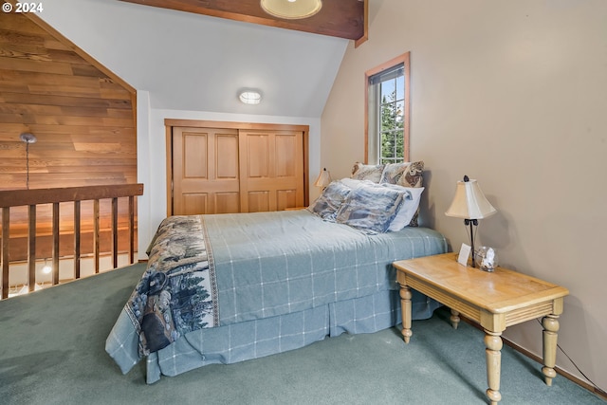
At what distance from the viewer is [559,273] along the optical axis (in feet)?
5.34

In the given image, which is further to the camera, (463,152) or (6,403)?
(463,152)

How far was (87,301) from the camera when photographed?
8.48 feet

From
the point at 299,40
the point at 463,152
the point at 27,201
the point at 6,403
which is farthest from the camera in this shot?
the point at 299,40

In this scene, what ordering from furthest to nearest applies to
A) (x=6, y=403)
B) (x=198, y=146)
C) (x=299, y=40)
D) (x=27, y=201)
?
1. (x=198, y=146)
2. (x=299, y=40)
3. (x=27, y=201)
4. (x=6, y=403)

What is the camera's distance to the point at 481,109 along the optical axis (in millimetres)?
2020

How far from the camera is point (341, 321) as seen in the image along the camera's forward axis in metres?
1.97

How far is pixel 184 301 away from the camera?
1567mm

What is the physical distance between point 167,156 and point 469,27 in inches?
138

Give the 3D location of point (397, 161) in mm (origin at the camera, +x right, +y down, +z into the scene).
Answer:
(929, -401, 3008)

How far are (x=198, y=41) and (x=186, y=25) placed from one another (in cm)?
19

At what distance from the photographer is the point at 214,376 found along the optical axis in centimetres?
162

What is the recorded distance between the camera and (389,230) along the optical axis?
223 centimetres

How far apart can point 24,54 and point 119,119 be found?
1.07 m

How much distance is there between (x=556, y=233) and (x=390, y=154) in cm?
170

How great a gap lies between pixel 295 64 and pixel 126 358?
3.38 metres

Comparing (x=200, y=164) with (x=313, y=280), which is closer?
(x=313, y=280)

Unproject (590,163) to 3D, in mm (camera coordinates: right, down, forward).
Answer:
(1394, -189, 1484)

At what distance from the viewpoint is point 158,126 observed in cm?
391

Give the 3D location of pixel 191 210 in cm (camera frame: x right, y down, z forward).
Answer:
(-153, 10, 415)

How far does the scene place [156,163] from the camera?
3912 mm

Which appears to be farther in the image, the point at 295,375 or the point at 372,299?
the point at 372,299

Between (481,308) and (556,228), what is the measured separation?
27.5 inches
